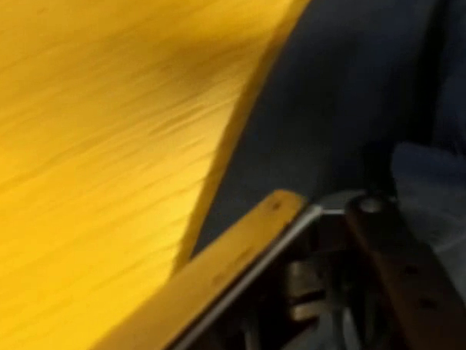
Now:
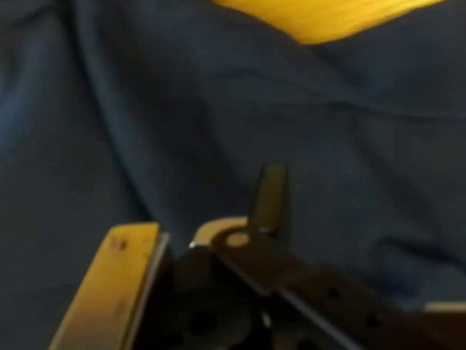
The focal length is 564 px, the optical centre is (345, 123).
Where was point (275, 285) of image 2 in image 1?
on the gripper
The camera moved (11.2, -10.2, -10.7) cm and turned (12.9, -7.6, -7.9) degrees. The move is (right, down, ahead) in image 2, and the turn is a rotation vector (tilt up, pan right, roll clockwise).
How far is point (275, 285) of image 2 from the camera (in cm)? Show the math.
Same point in image 1: it moves with the camera, so can't triangulate
Depth by eye ≈ 9.7 cm
